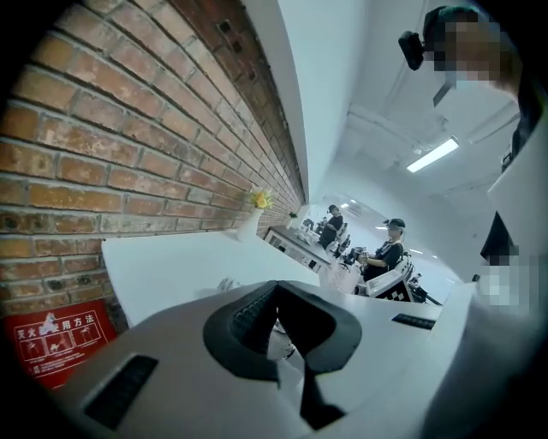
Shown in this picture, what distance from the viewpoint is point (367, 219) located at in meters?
3.972

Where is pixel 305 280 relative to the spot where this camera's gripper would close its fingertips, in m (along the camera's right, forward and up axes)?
(0.143, 0.497, -0.260)

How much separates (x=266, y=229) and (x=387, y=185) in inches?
128.27

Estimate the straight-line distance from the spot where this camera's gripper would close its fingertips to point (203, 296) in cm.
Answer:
26.1

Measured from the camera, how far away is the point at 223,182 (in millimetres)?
495

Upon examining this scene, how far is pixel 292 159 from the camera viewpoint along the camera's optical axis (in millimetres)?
1010

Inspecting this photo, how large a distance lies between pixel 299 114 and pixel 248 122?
234 mm

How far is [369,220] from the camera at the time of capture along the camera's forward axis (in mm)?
3949

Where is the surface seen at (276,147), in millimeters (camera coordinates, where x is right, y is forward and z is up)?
(10, 717, 425)

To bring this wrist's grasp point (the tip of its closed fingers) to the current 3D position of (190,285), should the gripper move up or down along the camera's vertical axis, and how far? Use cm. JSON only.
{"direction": "down", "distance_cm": 10.7}

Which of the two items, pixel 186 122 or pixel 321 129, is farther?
pixel 321 129

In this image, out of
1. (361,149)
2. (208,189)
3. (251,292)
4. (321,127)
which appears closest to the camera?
(251,292)

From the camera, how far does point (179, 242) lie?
374 millimetres

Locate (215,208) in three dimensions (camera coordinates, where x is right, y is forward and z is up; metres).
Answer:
(-0.262, 0.534, 0.044)

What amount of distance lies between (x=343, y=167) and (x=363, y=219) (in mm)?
2165

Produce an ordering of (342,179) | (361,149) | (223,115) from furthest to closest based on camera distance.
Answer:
1. (342,179)
2. (361,149)
3. (223,115)

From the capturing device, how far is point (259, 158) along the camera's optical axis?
0.630m

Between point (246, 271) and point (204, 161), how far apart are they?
15.89 inches

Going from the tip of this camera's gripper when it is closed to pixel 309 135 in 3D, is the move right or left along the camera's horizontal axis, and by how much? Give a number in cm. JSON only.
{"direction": "right", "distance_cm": 19.4}

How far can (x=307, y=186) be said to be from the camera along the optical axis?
1.650 metres

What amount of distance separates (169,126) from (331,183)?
3.441 m

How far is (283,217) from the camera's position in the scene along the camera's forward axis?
1.910 meters

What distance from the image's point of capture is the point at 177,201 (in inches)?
13.84

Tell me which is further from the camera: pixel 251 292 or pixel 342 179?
pixel 342 179

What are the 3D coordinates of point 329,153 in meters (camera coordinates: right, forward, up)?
(0.844, 1.818, 1.019)

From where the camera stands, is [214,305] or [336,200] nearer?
[214,305]

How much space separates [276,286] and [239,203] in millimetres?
633
